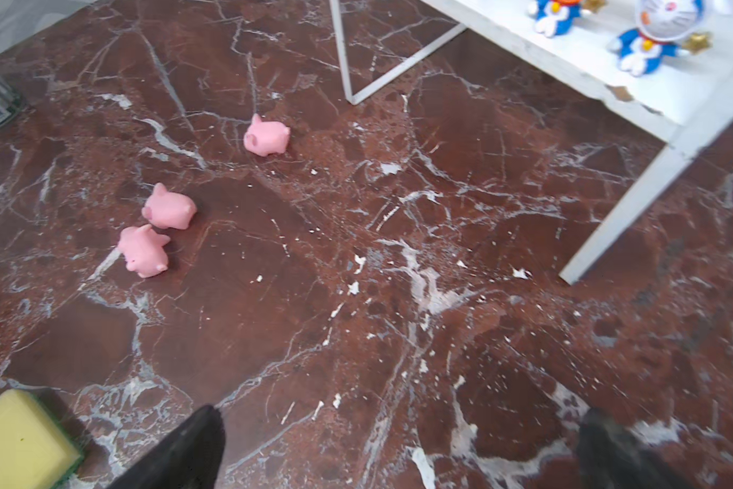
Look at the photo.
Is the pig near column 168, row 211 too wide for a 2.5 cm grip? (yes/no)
Yes
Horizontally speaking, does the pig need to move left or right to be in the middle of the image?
right
